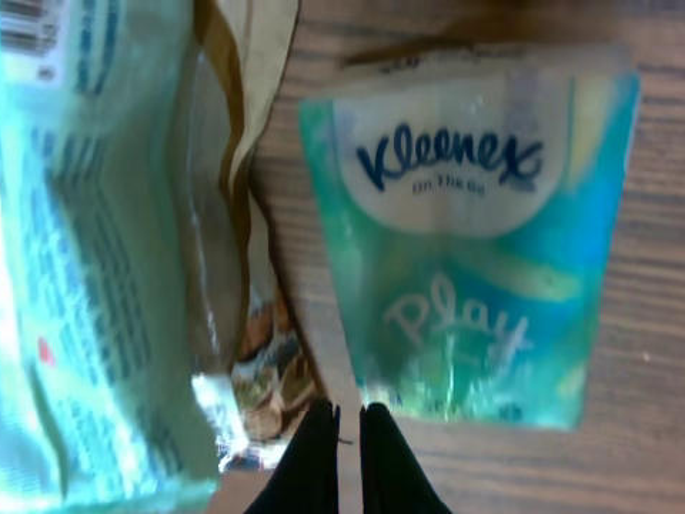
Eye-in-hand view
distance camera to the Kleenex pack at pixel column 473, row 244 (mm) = 78
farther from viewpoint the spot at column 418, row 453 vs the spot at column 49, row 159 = spot at column 418, row 453
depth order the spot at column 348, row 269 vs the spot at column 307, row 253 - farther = spot at column 307, row 253
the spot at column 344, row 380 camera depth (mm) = 146
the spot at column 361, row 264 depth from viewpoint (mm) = 85
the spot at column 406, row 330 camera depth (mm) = 89
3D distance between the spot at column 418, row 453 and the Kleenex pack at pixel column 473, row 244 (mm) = 106
